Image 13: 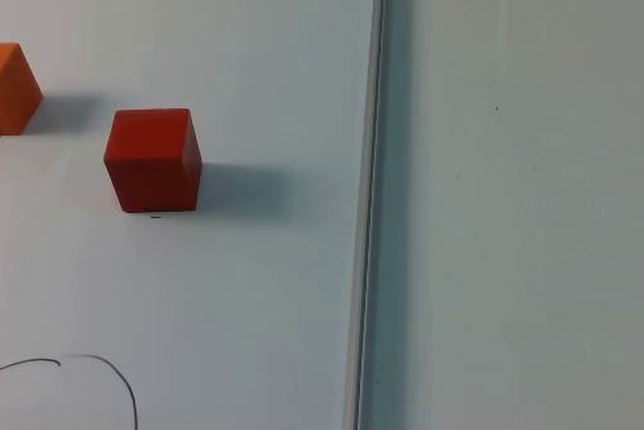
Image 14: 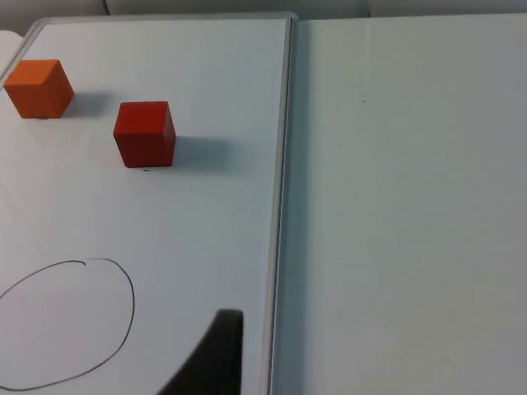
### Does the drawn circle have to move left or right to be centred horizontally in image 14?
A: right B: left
A

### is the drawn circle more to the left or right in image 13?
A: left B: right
A

